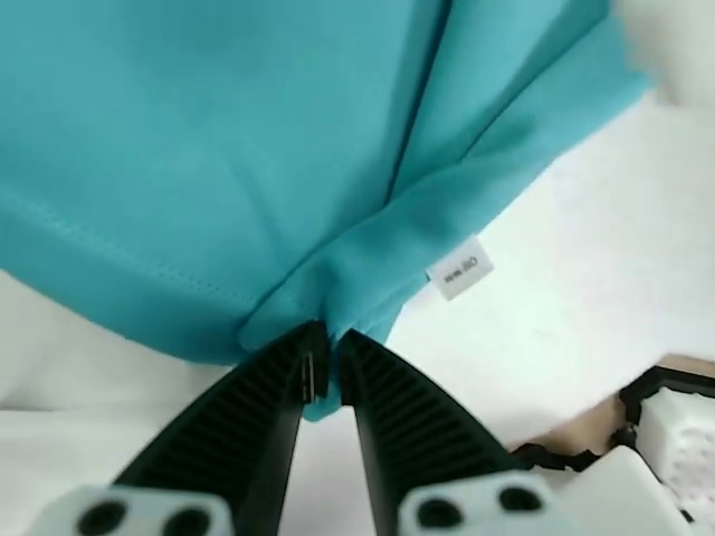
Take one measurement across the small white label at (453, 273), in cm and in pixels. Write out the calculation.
Actual span ≈ 1.7 cm
Edges: (436, 287), (484, 251)
Span in the image = √((484 − 436)² + (287 − 251)²) = 60 px
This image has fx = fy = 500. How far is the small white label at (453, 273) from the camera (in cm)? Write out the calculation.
Distance from the camera = focal length × actual span ÷ span in the image = 500 × 1.7 ÷ 60 = 14.2 cm
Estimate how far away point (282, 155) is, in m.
0.128
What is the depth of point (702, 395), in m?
0.190
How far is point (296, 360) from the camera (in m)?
0.116
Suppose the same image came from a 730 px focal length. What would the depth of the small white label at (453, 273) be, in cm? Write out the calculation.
Distance from the camera = focal length × actual span ÷ span in the image = 730 × 1.7 ÷ 60 = 20.7 cm
